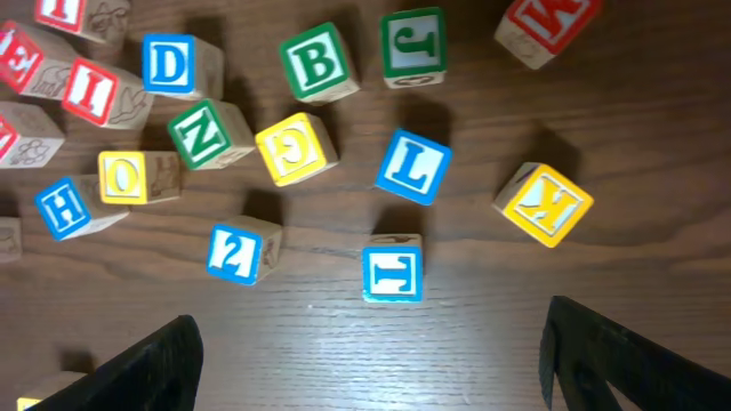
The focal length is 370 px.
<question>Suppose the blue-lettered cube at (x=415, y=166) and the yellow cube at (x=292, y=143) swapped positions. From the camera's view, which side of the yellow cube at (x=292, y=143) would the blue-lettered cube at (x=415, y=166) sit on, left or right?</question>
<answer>left</answer>
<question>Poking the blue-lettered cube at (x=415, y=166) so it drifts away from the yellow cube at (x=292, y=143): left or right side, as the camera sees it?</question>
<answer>left</answer>
